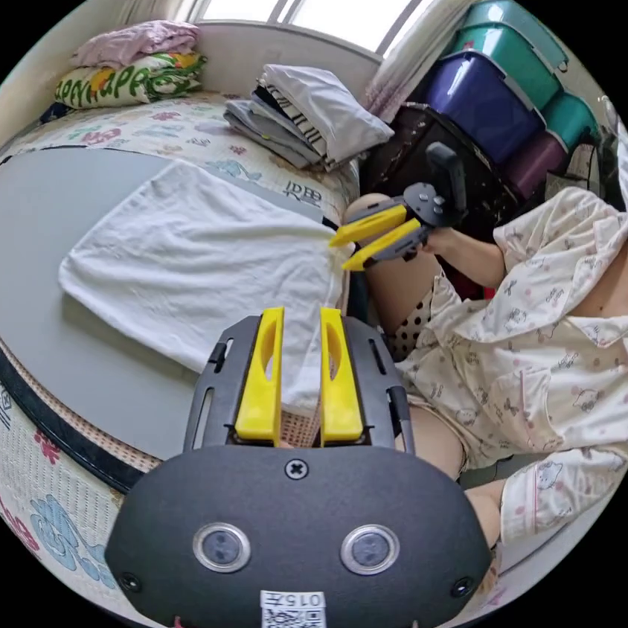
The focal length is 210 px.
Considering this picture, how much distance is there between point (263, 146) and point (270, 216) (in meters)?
0.45

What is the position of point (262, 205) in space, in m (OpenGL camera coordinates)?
(-0.105, 0.222, -0.389)

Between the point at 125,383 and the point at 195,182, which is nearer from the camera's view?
the point at 125,383

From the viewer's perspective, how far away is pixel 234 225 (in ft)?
1.09

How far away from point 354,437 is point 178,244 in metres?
0.34

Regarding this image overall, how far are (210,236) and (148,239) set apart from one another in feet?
0.34

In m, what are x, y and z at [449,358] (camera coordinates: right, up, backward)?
(0.379, -0.124, -0.512)

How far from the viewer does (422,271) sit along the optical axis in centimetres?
51.8

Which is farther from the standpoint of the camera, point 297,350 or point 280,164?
point 280,164

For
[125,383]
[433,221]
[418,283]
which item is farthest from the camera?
[418,283]

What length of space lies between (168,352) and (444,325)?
612 mm

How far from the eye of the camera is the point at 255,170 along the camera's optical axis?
493 millimetres

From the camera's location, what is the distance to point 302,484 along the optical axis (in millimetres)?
44

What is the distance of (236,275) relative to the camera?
293 millimetres

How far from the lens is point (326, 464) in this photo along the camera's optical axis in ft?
0.16

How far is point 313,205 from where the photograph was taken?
478 millimetres

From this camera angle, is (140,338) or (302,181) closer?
(140,338)

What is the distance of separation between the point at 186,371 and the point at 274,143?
2.404 feet

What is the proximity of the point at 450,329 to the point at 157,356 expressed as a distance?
0.63 m

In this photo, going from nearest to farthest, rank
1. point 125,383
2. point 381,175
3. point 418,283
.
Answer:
1. point 125,383
2. point 418,283
3. point 381,175

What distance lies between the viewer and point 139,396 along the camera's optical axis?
175mm

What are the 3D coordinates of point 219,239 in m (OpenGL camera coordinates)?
(-0.152, 0.120, -0.307)

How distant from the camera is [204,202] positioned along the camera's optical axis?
1.085 feet
